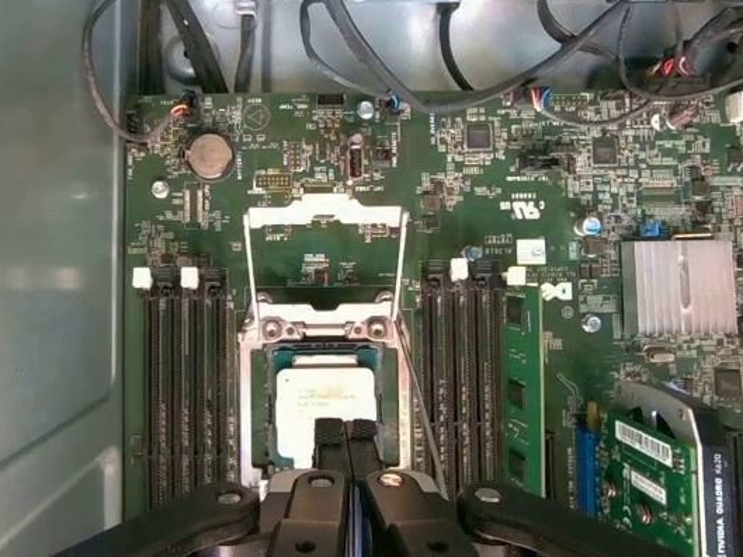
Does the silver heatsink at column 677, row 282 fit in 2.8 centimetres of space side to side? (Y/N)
N
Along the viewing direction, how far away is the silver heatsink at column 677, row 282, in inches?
9.5 inches
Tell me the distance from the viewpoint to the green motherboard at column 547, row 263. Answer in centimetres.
25.2 centimetres
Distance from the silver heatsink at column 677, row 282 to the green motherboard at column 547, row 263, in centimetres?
5.5 centimetres
